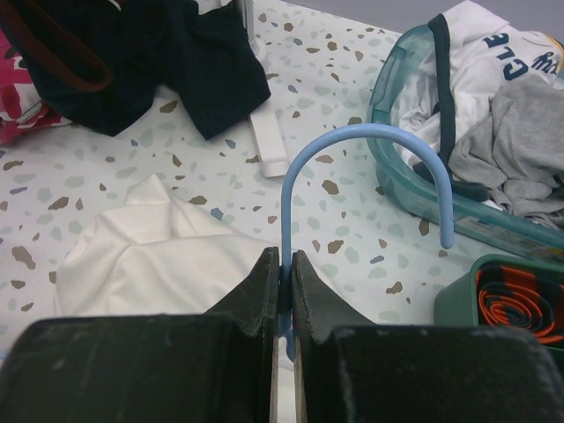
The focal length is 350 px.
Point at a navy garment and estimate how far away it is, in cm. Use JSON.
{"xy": [216, 70], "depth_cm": 38.0}
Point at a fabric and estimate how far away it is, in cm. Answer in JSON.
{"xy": [512, 153], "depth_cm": 34.0}
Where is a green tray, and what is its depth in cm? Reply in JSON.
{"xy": [455, 301], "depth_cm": 29.8}
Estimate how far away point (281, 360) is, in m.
0.312
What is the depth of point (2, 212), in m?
0.342
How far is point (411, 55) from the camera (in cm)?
39.1
